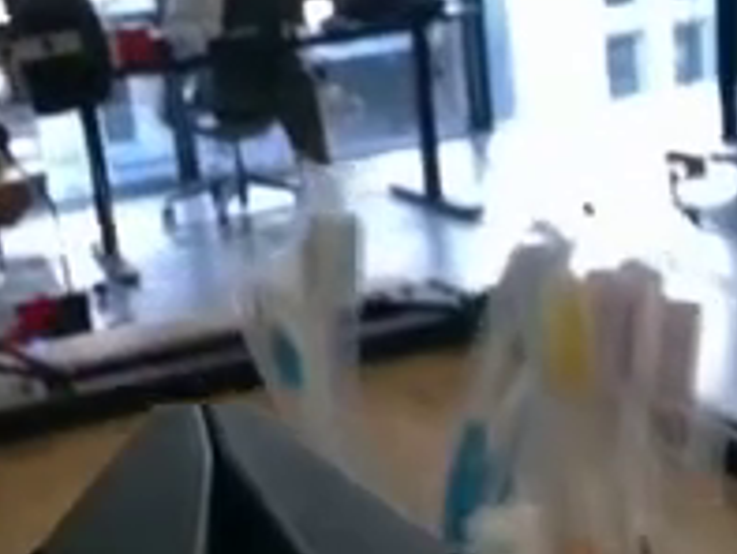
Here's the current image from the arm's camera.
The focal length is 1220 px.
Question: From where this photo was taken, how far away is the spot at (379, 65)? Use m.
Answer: 4.58 m

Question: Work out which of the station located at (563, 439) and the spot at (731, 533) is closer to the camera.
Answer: the station located at (563, 439)

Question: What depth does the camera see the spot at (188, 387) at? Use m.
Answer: 0.75 m

